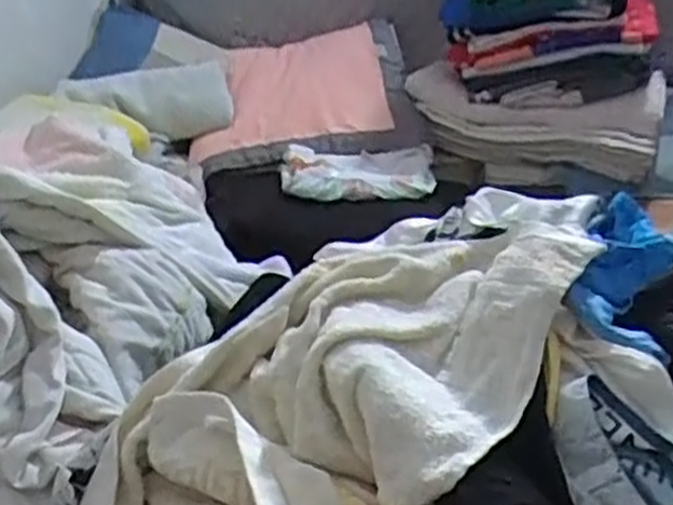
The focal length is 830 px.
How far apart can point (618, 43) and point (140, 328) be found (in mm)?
1049

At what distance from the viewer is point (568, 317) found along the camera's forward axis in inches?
26.71

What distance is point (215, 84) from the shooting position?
5.173 feet

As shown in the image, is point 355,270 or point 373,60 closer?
point 355,270

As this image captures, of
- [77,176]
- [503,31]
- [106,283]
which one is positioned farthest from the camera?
[503,31]

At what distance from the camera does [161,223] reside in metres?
1.076

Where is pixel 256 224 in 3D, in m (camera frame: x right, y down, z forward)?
(-0.137, -0.047, 1.414)

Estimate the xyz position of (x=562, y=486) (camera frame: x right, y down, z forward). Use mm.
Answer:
(164, 169, 610)

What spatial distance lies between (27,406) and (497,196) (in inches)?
19.85

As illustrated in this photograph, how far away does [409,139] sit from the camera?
1.465 metres

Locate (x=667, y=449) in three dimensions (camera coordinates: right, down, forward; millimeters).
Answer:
(235, 140, 600)

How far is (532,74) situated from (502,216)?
0.721 metres

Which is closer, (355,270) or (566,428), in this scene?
(566,428)

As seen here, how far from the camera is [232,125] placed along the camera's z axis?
151.0 cm

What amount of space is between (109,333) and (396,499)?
396 millimetres

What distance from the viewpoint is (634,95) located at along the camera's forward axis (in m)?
1.528

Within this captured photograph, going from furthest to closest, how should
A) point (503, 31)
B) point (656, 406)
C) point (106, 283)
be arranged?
point (503, 31)
point (106, 283)
point (656, 406)

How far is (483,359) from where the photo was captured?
0.667m

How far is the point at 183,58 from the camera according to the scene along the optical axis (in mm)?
1632

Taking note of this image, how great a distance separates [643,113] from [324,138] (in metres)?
0.577

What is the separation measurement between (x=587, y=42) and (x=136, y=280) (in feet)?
3.229

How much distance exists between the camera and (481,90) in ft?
4.877
